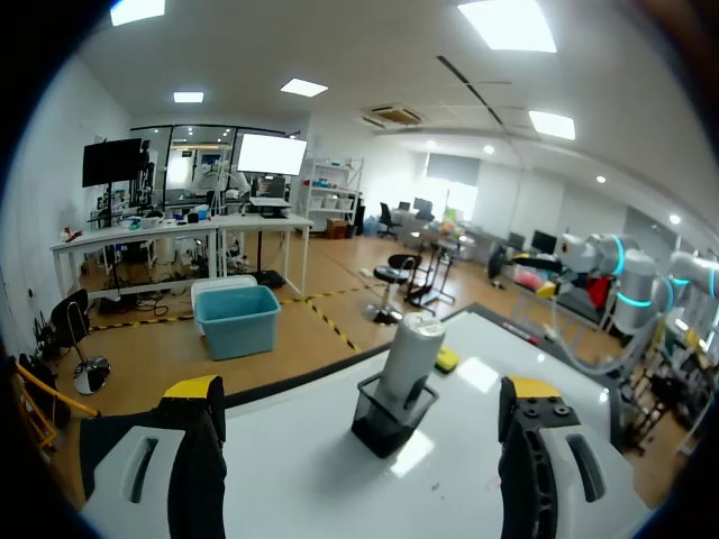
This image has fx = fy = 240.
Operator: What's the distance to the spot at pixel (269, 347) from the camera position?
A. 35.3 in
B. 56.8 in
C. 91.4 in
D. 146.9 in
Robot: B
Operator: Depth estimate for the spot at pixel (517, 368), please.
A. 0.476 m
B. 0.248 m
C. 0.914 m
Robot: A
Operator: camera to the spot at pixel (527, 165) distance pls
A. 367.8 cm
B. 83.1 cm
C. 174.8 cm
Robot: A
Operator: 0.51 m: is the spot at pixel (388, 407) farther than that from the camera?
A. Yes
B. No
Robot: B
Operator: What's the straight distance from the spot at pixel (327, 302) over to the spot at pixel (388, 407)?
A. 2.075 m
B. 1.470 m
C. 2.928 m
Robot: A
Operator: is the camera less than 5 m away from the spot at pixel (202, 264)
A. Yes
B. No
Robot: A
